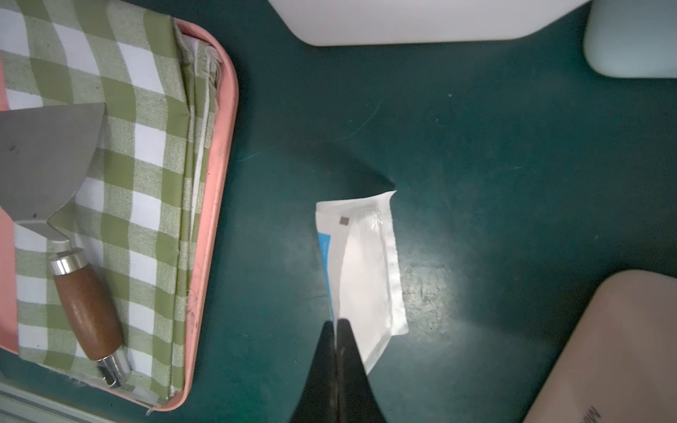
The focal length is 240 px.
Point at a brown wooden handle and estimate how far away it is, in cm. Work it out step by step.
Pixel: (83, 294)
Edge pixels: (74, 271), (108, 355)
Size in the image = √((108 - 74)² + (355 - 271)²) = 91 px
Actual size ≈ 7.5 cm
Distance = focal length · actual size / size in the image = 240 · 7.5 / 91 = 19.8 cm
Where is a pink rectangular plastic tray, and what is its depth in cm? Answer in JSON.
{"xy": [226, 96], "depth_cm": 15.4}
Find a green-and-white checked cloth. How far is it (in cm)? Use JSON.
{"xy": [83, 50], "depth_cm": 15.3}
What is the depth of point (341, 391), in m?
0.063
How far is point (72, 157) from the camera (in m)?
0.164
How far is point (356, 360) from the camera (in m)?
0.073
